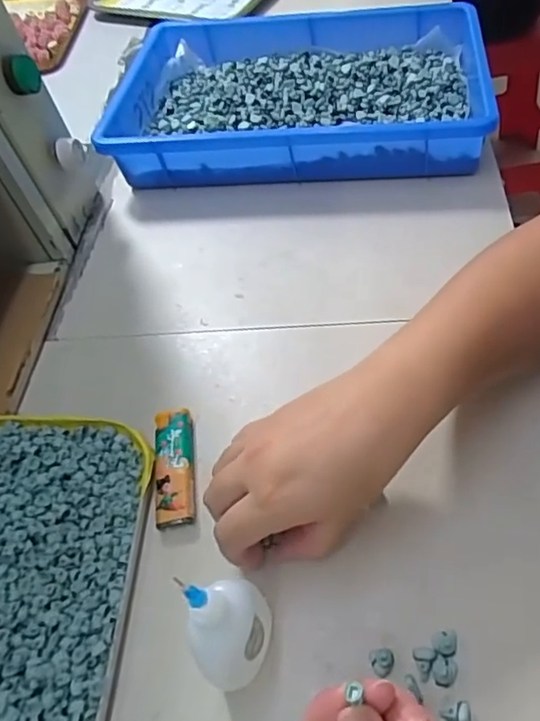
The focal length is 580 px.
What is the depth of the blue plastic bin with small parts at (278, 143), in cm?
59.6
